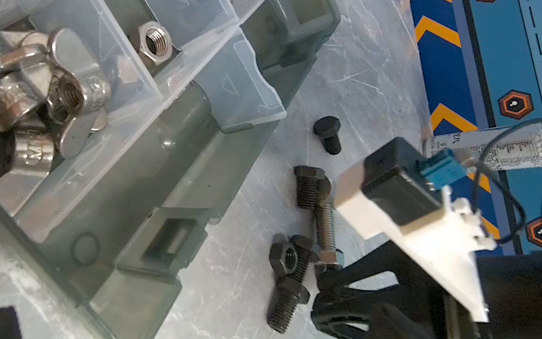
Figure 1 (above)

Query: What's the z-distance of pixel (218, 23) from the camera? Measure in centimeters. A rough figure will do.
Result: 20 centimeters.
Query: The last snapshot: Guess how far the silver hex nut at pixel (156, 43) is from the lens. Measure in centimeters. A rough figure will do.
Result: 20 centimeters.
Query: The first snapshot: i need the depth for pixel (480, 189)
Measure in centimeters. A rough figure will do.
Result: 74 centimeters.
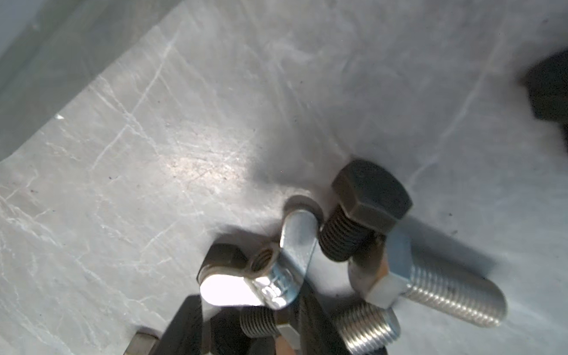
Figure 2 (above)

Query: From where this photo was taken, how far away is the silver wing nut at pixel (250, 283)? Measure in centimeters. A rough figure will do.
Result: 12 centimeters.
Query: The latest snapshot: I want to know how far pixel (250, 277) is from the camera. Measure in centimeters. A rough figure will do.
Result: 12 centimeters.
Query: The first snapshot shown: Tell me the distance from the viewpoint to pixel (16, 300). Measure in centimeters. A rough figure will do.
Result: 15 centimeters.
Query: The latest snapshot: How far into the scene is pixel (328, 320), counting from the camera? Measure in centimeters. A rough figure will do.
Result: 9 centimeters.
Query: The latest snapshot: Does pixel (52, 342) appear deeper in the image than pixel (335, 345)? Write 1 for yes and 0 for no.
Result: 1
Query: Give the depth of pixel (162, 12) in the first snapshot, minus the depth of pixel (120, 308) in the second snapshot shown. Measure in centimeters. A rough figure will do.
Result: 5 centimeters.
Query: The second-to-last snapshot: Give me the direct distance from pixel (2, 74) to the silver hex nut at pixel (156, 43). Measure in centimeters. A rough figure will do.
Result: 9 centimeters.
